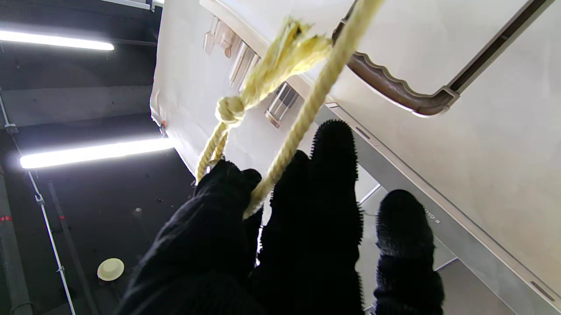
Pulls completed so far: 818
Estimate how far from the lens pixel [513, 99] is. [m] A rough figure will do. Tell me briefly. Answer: The camera is 0.30 m from pixel [513, 99].
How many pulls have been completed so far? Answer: 818 pulls
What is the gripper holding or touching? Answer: A yellow rope
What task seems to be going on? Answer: The gripper seems to be handling a piece of rope.
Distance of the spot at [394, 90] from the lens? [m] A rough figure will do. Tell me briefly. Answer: I'd estimate 0.20 m.
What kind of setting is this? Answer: An indoor room with a dark ceiling
